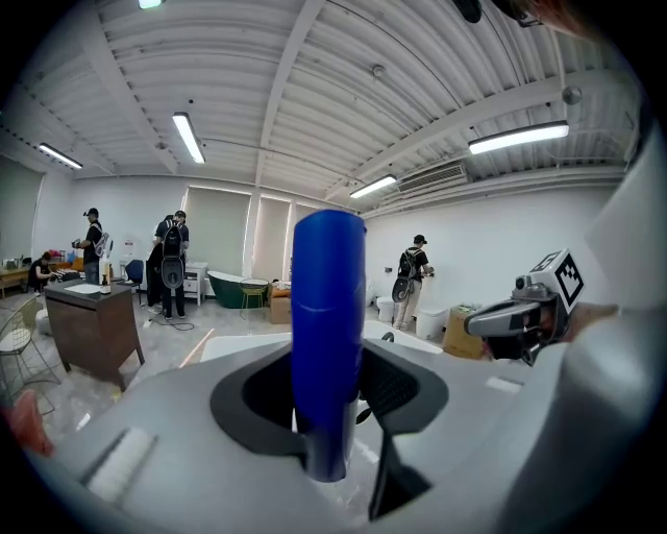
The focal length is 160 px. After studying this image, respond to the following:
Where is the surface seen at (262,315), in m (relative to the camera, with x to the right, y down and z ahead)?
(-1.286, 0.934, 2.727)

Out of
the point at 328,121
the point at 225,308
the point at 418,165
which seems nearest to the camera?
the point at 328,121

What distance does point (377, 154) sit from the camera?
221.3 centimetres

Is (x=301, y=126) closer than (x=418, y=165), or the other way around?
(x=301, y=126)

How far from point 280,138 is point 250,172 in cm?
148.6

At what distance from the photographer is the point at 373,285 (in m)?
4.498

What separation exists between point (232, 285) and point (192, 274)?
3.098ft

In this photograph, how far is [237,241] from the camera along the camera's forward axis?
3.407 metres

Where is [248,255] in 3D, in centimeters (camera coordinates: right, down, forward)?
(-198.4, -25.7, 352.9)

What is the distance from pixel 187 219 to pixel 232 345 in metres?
3.620

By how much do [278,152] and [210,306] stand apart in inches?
121.04

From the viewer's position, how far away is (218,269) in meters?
3.229

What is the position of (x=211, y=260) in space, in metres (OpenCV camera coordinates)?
(-2.782, -0.126, 3.132)

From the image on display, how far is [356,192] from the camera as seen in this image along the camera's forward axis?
3148 millimetres

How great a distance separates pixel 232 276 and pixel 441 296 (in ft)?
14.651

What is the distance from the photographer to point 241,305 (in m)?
2.824

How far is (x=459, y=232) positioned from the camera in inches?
102.68

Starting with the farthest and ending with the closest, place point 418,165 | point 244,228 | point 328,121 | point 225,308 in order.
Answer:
point 244,228 → point 225,308 → point 418,165 → point 328,121

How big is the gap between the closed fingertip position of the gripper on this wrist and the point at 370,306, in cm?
448.4

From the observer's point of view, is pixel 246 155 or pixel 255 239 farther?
pixel 255 239

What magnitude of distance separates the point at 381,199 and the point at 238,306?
4338 millimetres

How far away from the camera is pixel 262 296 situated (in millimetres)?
3075

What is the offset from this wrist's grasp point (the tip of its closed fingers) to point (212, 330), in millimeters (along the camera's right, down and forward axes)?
(-1715, 875, 1739)

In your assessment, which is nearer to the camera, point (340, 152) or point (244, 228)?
point (340, 152)

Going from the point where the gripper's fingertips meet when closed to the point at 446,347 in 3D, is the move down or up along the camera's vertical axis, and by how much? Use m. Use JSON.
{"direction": "down", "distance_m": 1.142}

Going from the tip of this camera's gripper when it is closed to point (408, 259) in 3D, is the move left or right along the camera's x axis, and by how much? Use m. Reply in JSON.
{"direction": "right", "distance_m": 1.329}

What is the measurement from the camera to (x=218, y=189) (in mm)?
3014
